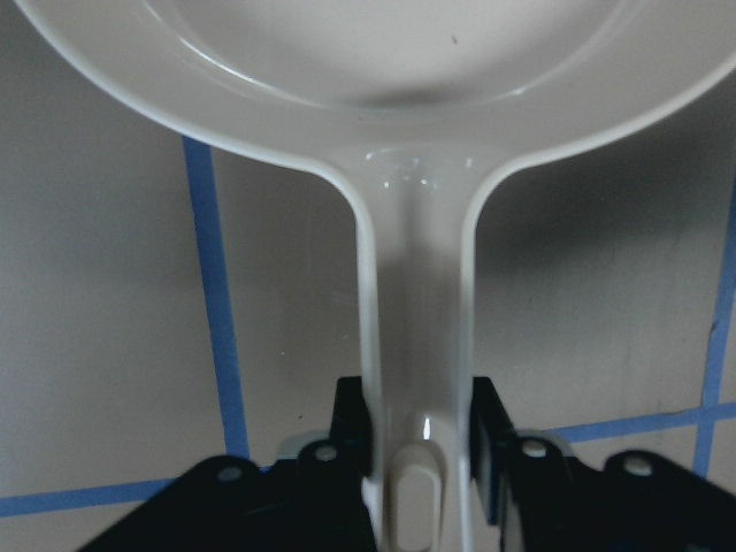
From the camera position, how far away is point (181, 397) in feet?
0.767

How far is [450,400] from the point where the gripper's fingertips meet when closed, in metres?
0.013

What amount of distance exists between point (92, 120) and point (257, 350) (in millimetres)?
110

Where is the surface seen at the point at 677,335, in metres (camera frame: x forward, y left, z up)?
(0.264, -0.148, -0.030)

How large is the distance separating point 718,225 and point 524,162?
0.161 meters

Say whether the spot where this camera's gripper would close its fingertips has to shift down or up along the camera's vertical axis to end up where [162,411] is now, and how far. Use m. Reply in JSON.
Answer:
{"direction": "down", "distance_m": 0.021}

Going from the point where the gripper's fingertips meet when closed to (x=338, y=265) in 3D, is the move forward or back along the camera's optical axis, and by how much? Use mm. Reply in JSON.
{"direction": "forward", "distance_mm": 69}

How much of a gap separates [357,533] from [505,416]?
6.1cm

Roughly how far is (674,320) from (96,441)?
0.896 feet

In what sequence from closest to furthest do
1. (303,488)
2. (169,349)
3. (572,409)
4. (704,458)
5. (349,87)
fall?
(303,488) < (349,87) < (169,349) < (572,409) < (704,458)

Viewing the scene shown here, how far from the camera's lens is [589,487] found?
0.099 m

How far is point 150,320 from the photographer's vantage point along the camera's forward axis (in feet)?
0.730

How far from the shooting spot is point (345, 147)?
0.159 m

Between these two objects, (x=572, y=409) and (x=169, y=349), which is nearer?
(x=169, y=349)

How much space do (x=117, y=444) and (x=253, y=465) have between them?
15.8 centimetres

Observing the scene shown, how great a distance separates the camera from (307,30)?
0.184 m

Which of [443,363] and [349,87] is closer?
[443,363]

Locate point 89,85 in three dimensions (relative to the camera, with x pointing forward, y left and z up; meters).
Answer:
(0.196, 0.105, 0.069)

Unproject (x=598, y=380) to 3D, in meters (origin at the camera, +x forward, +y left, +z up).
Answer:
(0.264, -0.109, -0.052)

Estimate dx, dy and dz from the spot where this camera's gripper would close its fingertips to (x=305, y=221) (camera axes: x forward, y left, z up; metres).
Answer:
(0.062, 0.041, 0.061)

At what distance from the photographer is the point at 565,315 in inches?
9.90

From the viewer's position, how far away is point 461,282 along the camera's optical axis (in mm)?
146

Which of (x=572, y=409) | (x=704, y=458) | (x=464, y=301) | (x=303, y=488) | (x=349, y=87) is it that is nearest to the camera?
(x=303, y=488)

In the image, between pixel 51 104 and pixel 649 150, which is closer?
pixel 51 104

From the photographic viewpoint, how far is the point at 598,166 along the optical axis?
0.767ft

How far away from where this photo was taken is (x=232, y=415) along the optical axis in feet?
0.787
